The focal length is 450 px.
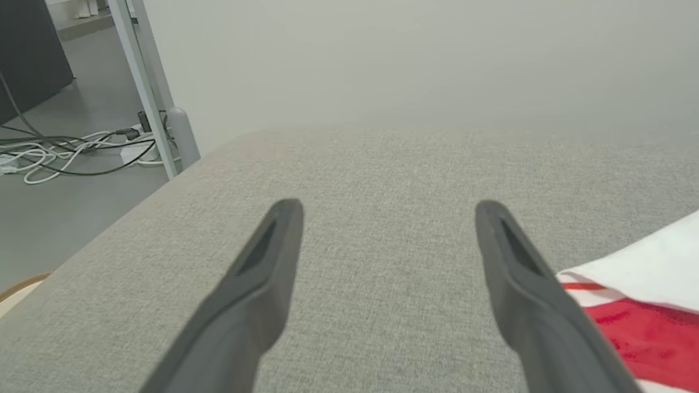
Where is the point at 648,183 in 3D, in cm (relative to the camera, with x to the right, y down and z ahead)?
(22.3, -0.9, 31.0)

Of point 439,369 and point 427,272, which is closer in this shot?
point 439,369

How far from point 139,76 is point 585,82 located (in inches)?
34.66

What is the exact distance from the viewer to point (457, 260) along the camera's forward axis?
0.887 feet

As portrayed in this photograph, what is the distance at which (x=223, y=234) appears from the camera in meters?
0.333

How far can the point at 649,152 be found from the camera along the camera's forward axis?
359mm

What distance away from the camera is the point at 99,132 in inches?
60.33

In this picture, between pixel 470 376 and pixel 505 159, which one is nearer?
pixel 470 376

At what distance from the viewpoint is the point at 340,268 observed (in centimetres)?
28.1

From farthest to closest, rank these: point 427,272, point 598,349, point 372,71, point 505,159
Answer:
1. point 372,71
2. point 505,159
3. point 427,272
4. point 598,349

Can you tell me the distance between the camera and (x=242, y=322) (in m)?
0.077

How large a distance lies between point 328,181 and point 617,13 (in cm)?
50.3

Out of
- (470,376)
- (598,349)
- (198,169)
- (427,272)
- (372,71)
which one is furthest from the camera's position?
(372,71)

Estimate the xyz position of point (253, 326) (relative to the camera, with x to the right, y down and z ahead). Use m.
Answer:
(-0.016, 0.022, 0.080)

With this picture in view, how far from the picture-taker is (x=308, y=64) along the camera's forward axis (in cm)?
80.0

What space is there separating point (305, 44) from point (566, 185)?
0.576 m

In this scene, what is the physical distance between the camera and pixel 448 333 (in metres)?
0.228

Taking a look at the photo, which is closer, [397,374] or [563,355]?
[563,355]

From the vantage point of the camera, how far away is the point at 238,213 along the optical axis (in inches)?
14.00

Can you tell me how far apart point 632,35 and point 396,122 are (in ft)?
1.284

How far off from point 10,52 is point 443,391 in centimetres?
202.8

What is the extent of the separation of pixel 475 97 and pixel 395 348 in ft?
1.901

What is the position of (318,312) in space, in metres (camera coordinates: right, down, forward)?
(-0.016, 0.064, 0.254)
